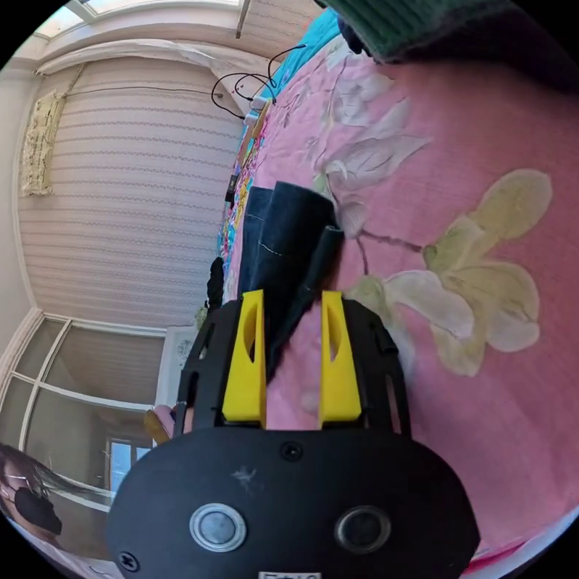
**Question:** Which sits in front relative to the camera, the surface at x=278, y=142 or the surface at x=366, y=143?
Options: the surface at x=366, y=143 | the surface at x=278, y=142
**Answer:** the surface at x=366, y=143

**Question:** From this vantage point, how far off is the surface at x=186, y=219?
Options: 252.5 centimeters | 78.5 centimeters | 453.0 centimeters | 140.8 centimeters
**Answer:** 140.8 centimeters

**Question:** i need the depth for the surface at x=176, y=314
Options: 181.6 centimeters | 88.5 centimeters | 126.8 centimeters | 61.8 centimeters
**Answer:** 181.6 centimeters

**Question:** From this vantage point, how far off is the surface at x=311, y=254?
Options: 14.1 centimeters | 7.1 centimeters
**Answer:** 14.1 centimeters

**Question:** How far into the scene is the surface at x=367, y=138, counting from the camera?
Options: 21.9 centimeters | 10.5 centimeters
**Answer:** 10.5 centimeters

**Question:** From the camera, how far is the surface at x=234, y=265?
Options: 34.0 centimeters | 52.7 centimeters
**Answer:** 52.7 centimeters

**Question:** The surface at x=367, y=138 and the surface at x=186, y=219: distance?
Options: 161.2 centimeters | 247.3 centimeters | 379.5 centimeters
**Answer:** 161.2 centimeters

